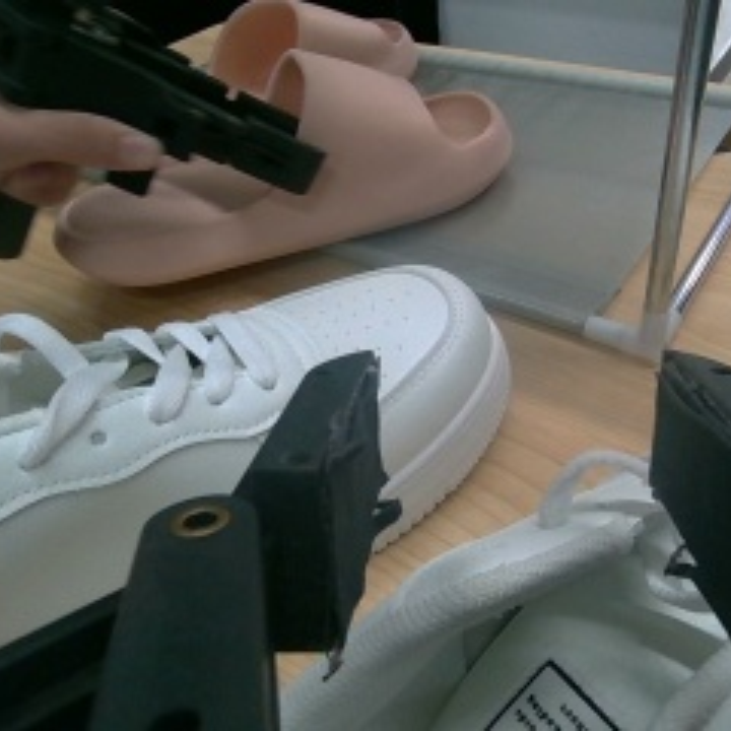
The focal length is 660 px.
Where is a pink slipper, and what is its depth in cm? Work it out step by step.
Location: (254, 53)
Endpoints: (214, 47), (415, 47)
Size in the image = 415 − 214 = 201 px
True size ≈ 14.4 cm
Distance from the camera = focal length × true size / size in the image = 660 × 14.4 / 201 = 47.3 cm
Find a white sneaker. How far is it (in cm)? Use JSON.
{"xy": [4, 458], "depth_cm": 15.0}
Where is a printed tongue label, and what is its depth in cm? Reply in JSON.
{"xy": [558, 702], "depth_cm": 13.5}
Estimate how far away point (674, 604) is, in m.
0.133
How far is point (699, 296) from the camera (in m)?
0.315
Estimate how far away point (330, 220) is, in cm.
34.6
